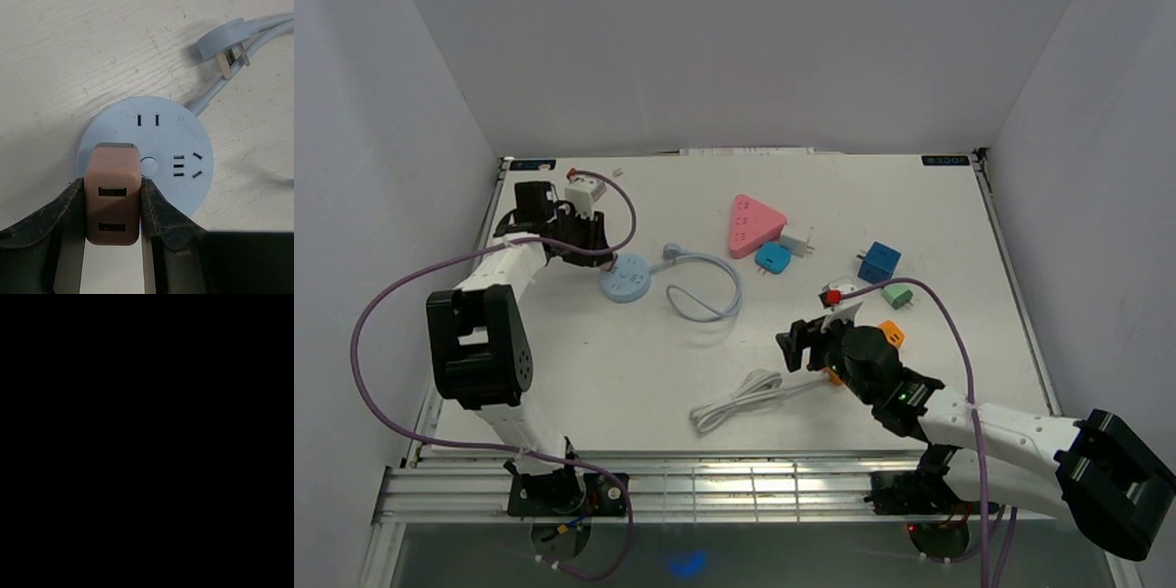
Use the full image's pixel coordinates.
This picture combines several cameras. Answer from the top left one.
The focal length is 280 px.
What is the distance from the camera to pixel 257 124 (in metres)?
0.252

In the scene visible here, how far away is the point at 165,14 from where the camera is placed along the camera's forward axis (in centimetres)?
22.5

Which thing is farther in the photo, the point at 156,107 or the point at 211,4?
the point at 211,4

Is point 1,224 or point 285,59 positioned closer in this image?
point 1,224

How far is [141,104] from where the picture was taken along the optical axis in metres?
0.196

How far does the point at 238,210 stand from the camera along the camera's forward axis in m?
0.255

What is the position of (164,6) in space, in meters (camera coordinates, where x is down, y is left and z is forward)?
(-0.110, -0.013, 0.224)

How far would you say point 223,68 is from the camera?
0.713 feet

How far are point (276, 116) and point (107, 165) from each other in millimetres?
186

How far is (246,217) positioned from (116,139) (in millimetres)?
144

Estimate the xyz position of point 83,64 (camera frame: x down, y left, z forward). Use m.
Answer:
(-0.062, 0.049, 0.212)

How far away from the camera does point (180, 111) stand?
0.666 feet

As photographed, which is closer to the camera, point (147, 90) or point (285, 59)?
point (147, 90)

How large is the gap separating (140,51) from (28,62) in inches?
3.36

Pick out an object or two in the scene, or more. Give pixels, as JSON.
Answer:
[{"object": "pink plug", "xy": [110, 216]}]

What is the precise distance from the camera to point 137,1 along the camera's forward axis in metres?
0.219

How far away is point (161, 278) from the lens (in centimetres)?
3.1

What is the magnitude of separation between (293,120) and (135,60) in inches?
5.94
